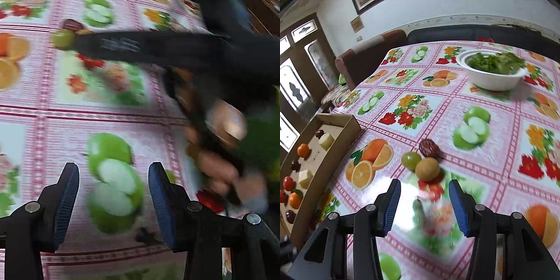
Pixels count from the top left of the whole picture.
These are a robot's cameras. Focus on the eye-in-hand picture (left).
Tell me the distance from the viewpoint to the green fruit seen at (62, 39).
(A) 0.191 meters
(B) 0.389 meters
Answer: A
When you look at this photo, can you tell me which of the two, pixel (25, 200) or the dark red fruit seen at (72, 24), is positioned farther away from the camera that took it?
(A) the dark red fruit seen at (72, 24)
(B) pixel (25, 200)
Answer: A
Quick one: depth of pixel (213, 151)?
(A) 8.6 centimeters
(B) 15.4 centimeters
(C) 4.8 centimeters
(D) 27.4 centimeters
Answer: B
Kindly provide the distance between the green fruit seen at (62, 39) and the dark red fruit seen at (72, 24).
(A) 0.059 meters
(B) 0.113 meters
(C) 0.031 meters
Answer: C
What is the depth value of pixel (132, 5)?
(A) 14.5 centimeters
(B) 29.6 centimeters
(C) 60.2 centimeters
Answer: B
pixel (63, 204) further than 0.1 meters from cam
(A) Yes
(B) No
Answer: B
